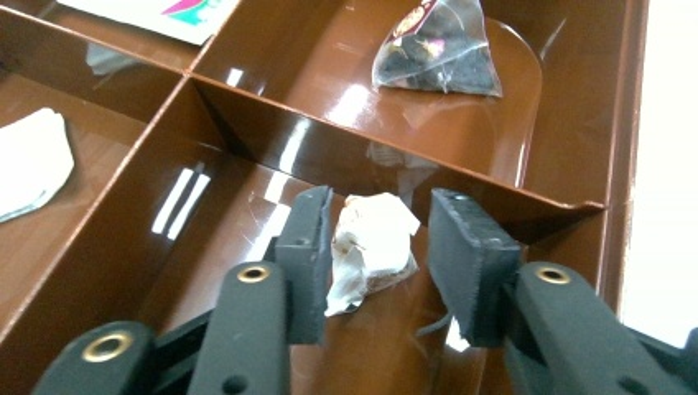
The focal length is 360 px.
Operator: Measure how far the spot seen at <369, 247> and pixel <242, 56> are from each other. Tell me briefly.
Robot: I'd say 8.7 cm.
Operator: How far away does pixel <330, 69> sit from the point where this was shot? Tell me briefly.
Robot: It's about 17.1 cm away.
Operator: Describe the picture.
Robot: A dark two-jawed gripper reaches into a glossy brown divided tray, with a crumpled white packet between its jaws and a clear pouch of dark contents and other white items in nearby compartments.
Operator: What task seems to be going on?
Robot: The gripper seems to be picking up or placing a small crumpled white packet in a compartment of a brown tray.
Operator: Which sits in front relative to the camera, the spot seen at <369, 247> or pixel <147, 46>? Tell me briefly.
Robot: That's the spot seen at <369, 247>.
Operator: Kindly provide the distance between pixel <295, 180> and pixel <338, 333>. Tell me briefly.
Robot: My estimate is 6.3 cm.
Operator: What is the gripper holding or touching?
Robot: Nothing clearly; its open jaws are around a small crumpled white packet.
